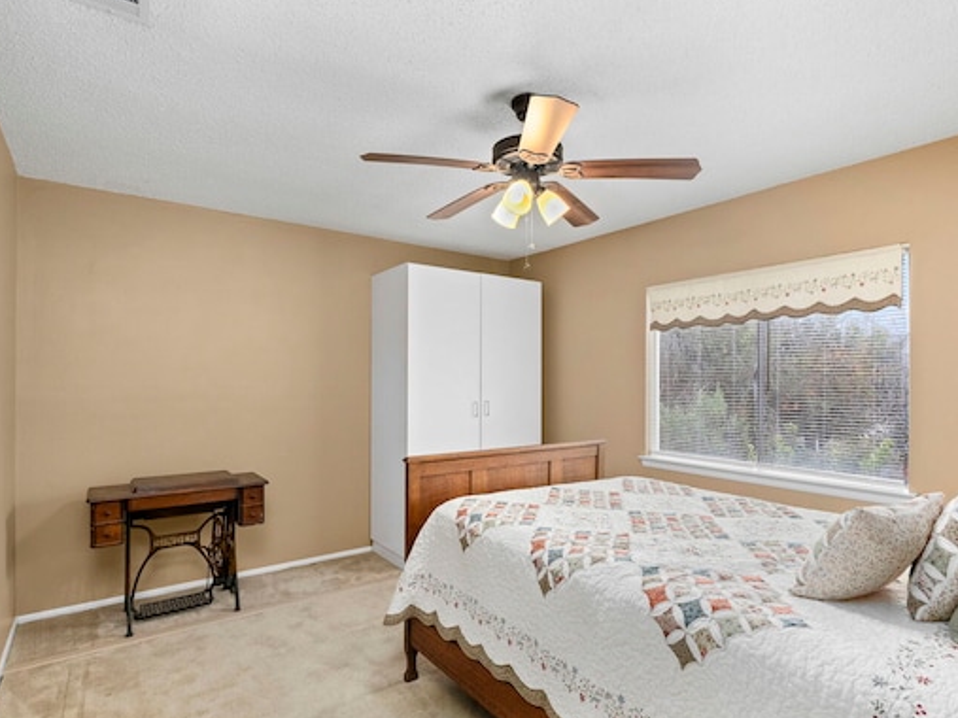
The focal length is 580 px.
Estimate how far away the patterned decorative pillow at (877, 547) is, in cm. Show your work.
Opposite edges: (793, 594), (944, 496)
True span: about 47.3 cm
Span in pixels = sqrt((944 - 793)^2 + (594 - 496)^2) = 180 px
Distance from the camera = focal length * true span / span in pixels = 580 * 47.3 / 180 = 152.4 cm
